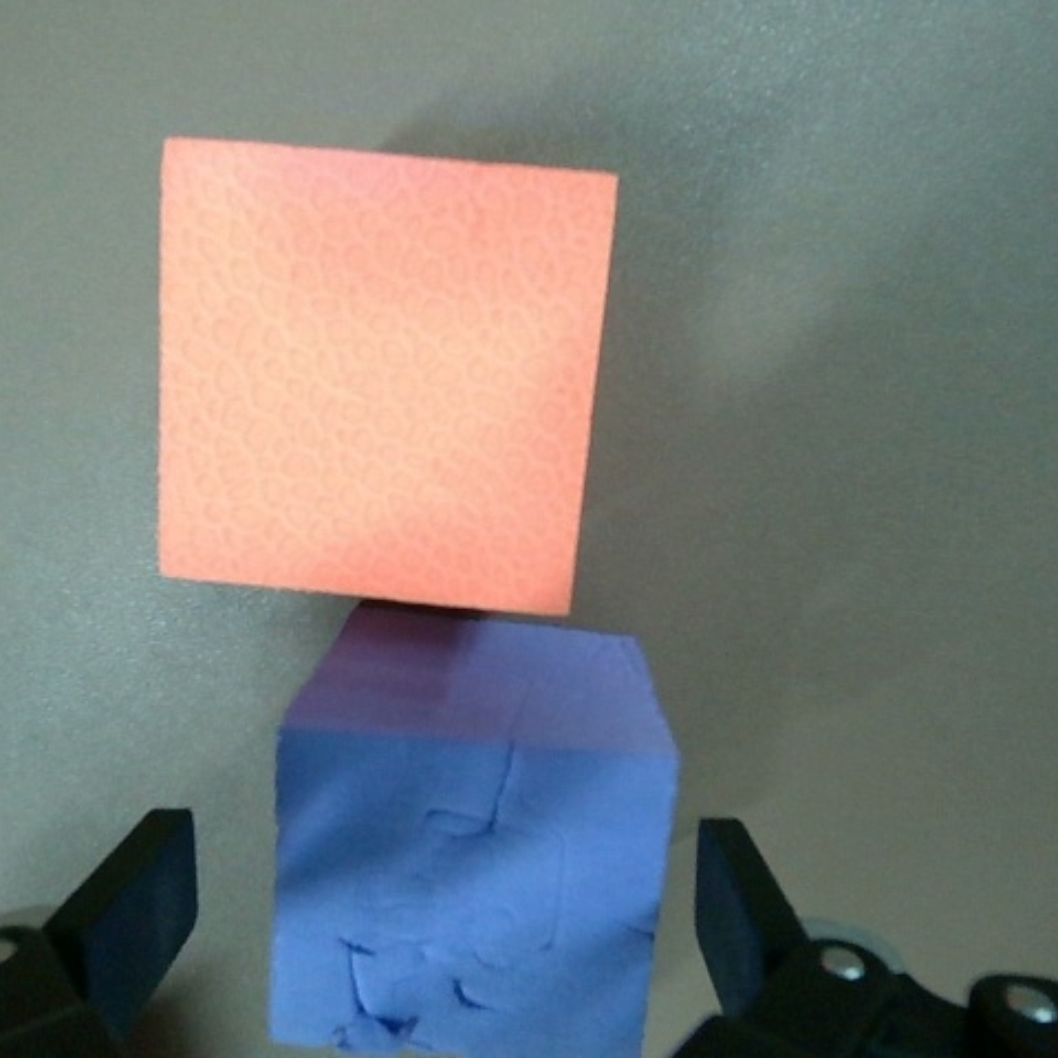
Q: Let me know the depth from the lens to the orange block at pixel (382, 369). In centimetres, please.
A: ~11.6 centimetres
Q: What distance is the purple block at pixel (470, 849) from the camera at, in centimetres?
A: ~13.2 centimetres
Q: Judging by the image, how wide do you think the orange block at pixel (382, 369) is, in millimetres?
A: ~59 millimetres
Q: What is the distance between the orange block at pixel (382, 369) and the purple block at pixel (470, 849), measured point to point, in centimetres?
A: ~7.4 centimetres
